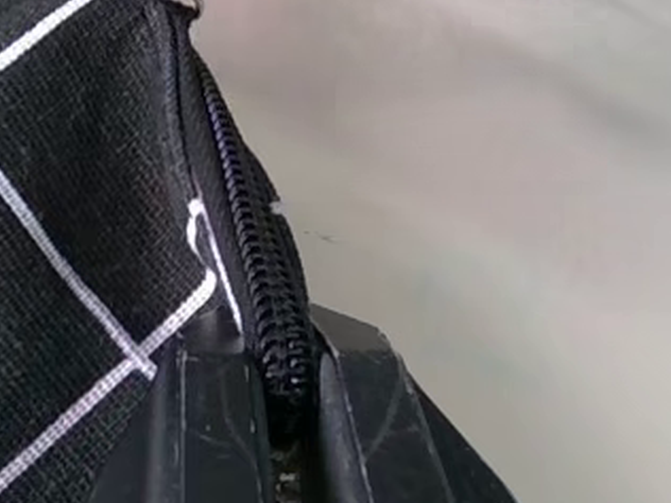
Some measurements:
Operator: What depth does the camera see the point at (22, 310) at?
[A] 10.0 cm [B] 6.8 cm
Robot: [A]
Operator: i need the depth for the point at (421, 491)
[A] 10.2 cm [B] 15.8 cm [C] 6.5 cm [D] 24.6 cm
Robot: [C]
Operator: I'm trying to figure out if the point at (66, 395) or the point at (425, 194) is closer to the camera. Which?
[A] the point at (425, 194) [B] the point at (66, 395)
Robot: [B]
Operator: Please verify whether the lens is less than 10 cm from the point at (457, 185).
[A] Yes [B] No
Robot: [B]
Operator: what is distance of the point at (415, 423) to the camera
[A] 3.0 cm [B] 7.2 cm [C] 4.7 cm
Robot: [B]
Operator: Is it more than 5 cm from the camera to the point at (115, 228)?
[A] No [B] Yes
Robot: [B]
